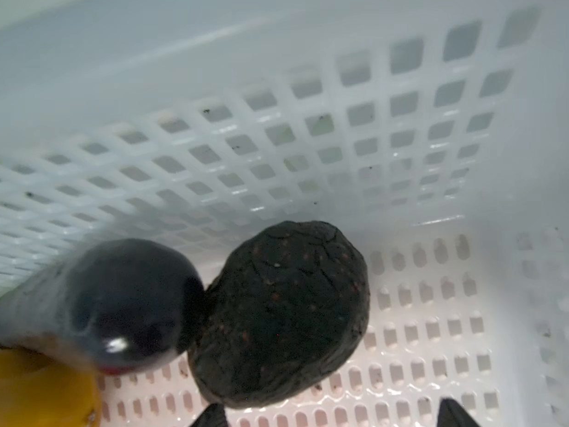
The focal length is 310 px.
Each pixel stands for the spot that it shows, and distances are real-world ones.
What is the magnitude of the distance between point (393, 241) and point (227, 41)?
0.108 m

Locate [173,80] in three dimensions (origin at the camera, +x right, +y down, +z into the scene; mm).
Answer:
(-21, -24, 66)

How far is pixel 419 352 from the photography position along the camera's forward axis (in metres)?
0.133

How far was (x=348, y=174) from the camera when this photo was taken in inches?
4.00

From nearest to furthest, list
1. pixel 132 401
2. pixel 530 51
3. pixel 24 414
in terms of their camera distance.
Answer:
pixel 530 51 < pixel 24 414 < pixel 132 401

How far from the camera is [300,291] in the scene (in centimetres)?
9.9

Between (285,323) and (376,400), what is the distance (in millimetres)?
78

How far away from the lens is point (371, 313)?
14.1cm

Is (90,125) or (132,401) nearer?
(90,125)

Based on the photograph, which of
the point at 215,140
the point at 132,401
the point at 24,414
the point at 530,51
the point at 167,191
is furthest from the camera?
the point at 132,401

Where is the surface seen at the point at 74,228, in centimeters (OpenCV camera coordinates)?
(-7.3, 0.6, 12.2)

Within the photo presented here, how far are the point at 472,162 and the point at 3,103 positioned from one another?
0.391 ft

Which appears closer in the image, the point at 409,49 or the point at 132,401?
the point at 409,49

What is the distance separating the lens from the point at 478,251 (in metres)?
0.127

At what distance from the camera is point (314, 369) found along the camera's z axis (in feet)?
0.322

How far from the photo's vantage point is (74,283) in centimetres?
9.7

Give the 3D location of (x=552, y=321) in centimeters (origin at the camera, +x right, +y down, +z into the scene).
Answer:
(9.7, 3.6, 9.8)

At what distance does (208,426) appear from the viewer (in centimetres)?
8.2

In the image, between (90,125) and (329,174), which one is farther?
(329,174)

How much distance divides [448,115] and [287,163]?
45mm

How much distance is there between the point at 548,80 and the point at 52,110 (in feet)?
0.353

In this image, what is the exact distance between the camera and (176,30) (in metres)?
0.060

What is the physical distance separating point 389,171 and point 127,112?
0.074 metres
